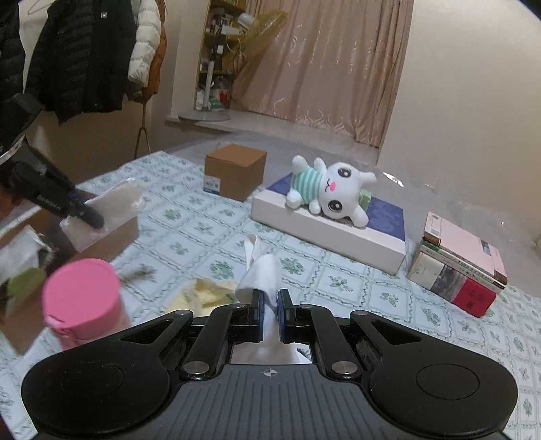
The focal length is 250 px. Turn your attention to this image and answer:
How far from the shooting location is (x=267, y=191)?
0.613m

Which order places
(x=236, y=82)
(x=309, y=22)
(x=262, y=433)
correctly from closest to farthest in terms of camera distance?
(x=262, y=433) → (x=309, y=22) → (x=236, y=82)

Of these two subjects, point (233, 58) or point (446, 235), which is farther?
point (233, 58)

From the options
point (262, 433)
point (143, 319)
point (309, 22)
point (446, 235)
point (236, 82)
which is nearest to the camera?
point (262, 433)

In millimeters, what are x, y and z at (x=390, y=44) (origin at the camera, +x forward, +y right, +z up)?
(1365, 921, 1449)

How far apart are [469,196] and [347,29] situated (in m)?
1.578

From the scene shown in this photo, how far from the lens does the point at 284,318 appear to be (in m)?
0.098

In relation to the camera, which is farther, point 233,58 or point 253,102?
point 253,102

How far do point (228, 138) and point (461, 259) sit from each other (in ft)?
3.621

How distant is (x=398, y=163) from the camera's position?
3.937 ft

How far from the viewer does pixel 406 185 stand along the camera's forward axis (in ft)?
3.522

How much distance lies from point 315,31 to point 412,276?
2.093 meters

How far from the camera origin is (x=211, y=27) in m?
1.592

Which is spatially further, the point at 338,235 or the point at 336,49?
the point at 336,49

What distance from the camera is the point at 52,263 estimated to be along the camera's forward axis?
308 mm

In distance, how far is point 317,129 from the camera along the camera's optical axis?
76.38 inches

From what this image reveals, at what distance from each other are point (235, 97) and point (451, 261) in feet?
7.560

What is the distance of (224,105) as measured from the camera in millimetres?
2106

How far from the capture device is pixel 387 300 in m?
0.434

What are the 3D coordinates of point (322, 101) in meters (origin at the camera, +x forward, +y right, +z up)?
(1.876, 0.437, 1.112)

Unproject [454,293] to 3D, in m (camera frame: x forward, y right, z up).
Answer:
(0.439, 0.407, -0.130)

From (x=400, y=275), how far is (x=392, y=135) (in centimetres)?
95.5

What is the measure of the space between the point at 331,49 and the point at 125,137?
1.742 meters
